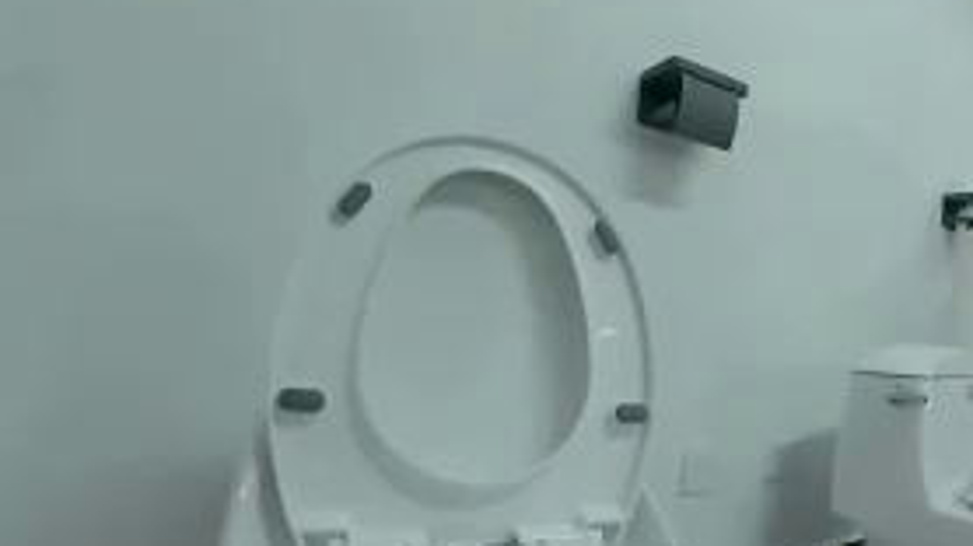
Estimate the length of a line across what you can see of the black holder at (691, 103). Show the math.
True size ≈ 16.3 cm
Edges: (642, 87), (737, 113)
Size in the image = √((737 - 642)² + (113 - 87)²) = 98 px
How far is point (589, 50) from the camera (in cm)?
82.7
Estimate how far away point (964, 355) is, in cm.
85.2
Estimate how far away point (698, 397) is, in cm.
94.5
